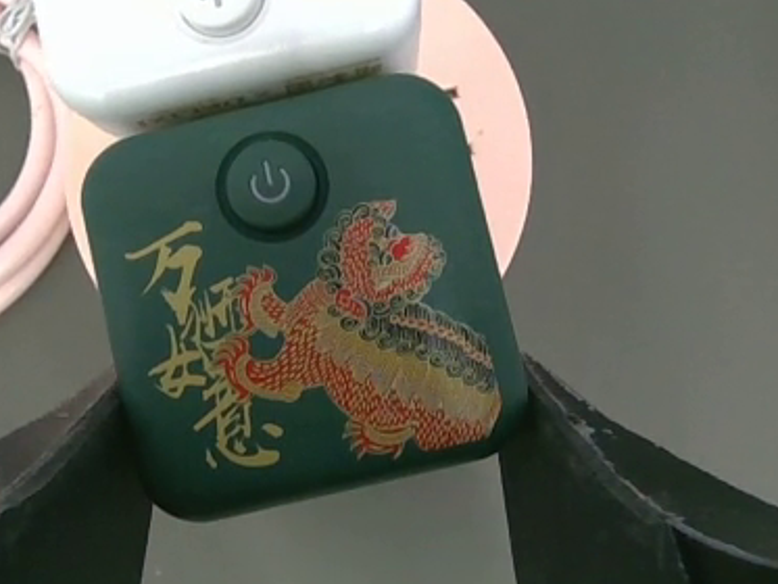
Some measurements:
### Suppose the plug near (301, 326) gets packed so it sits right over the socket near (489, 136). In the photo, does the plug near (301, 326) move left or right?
right

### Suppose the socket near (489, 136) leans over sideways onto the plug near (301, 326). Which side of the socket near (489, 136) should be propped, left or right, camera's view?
left

